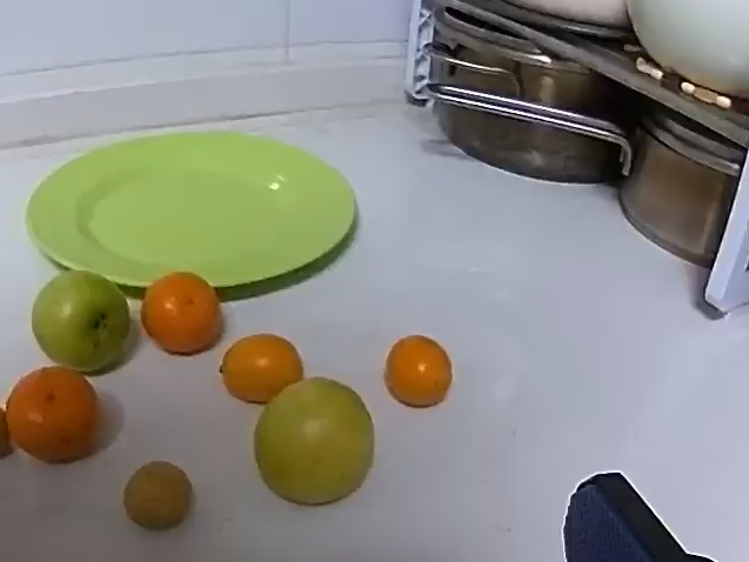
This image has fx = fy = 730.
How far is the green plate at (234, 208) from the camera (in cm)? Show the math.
Physical size ≈ 22.0 cm
Edges: (27, 210), (355, 210)
Size in the image = 355 - 27 = 328 px
Depth = focal length · physical size / size in the image = 730 · 22.0 / 328 = 49.0 cm
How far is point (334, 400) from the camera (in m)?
0.280
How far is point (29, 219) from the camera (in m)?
0.457
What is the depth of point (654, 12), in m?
0.398
